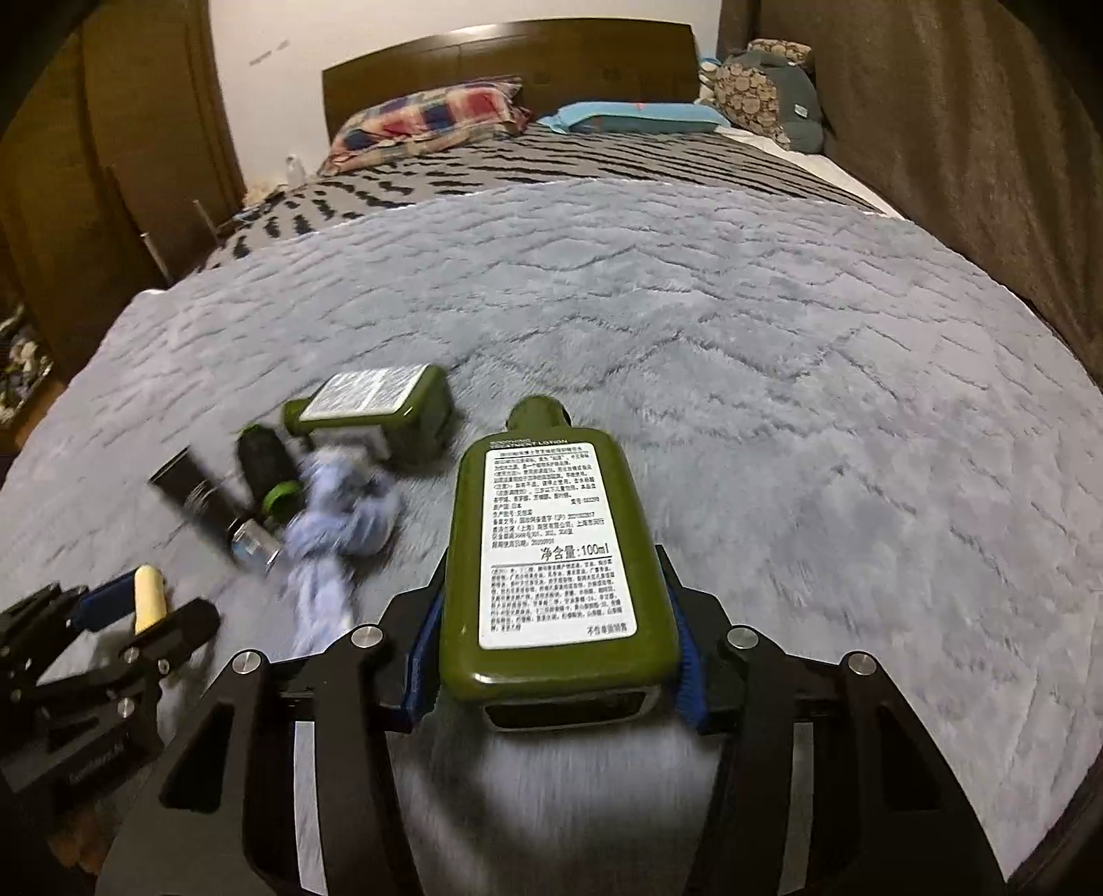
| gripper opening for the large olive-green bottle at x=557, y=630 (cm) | 4.5 |
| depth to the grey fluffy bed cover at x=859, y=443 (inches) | 5.8 |
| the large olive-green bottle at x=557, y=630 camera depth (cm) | 7.6 |
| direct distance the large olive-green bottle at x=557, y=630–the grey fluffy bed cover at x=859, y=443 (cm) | 15.5 |
